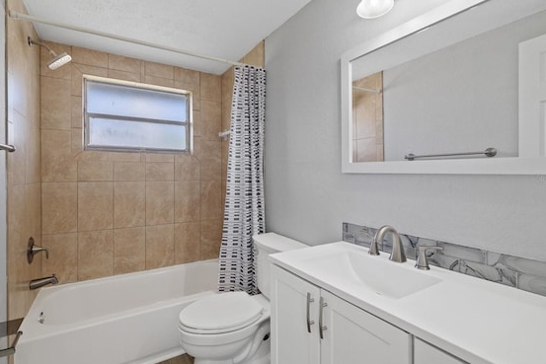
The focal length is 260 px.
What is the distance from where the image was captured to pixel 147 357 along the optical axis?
184 centimetres

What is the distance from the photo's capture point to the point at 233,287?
209 centimetres

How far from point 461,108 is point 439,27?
355 millimetres

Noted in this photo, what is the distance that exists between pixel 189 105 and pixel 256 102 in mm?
1018

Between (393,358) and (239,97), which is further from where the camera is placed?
(239,97)

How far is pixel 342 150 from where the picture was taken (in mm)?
1539

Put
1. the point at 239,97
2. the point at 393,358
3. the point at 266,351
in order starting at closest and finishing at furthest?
1. the point at 393,358
2. the point at 266,351
3. the point at 239,97

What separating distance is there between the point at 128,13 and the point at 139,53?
0.62 meters

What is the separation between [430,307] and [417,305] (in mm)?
35

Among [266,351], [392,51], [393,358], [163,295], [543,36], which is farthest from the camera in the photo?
[163,295]

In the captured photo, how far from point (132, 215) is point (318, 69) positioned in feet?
6.80

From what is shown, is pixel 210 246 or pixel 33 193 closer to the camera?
pixel 33 193

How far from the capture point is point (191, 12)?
1.80 meters

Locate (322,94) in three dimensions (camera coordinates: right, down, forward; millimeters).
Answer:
(306, -559, 1692)

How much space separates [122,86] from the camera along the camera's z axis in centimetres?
247

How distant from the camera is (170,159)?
264 cm

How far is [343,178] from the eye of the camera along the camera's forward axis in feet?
5.14

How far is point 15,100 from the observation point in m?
1.44

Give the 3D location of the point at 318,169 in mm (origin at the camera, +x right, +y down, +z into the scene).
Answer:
(287, -85, 1737)

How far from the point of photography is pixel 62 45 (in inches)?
84.5

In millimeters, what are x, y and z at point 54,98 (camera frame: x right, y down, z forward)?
(-1851, -712, 2119)

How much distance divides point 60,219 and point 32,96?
3.29 feet

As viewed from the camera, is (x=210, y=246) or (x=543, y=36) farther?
(x=210, y=246)
